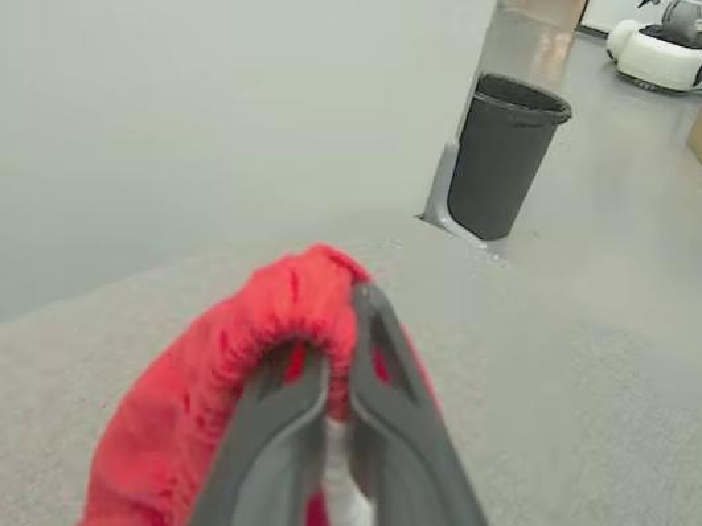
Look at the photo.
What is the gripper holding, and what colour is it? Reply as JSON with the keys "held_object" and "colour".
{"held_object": "cloth", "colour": "red"}
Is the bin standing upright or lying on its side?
Standing upright
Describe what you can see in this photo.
A gripper with dark grey fingers is pinching a piece of red fabric above a pale grey surface. Beyond it, a dark bin stands on a shiny grey floor beside a plain pale wall or panel. Part of a rounded white object with dark parts on top shows in the upper right corner.
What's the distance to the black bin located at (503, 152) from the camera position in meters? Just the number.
1.32
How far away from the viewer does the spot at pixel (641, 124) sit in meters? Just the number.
2.66
